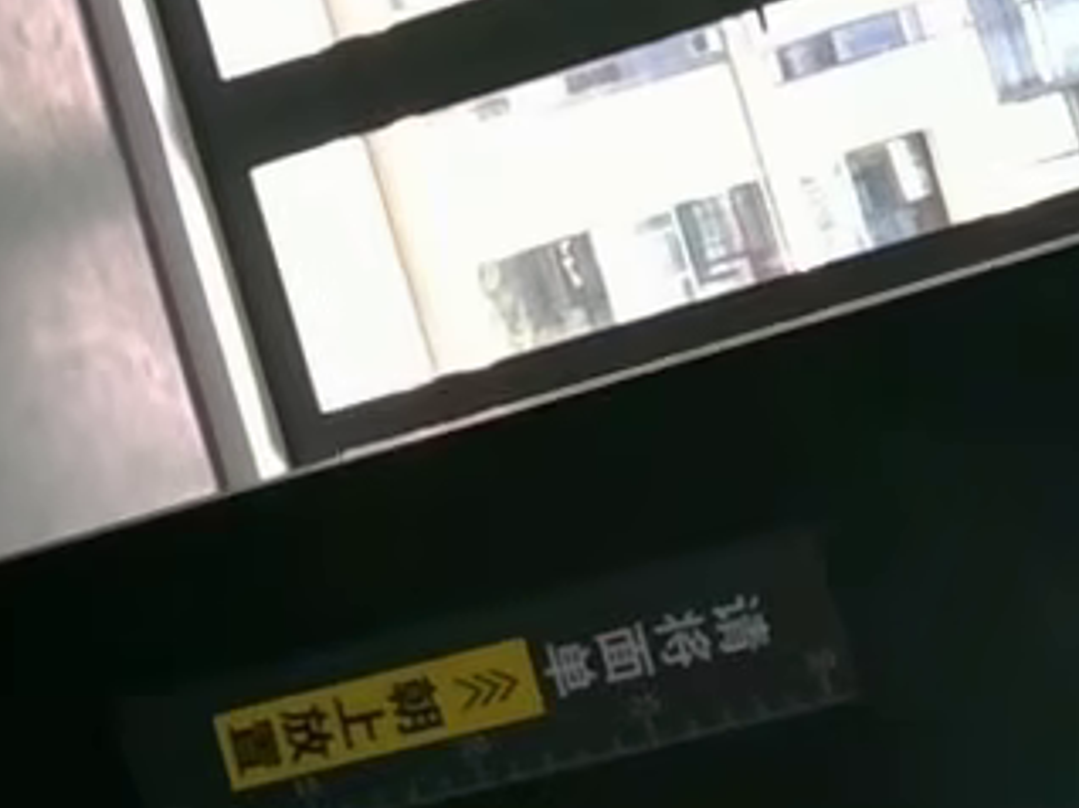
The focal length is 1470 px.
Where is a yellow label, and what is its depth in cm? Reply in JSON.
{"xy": [429, 704], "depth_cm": 36.0}
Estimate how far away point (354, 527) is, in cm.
36.6
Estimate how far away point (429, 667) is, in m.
0.361
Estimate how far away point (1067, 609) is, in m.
0.338
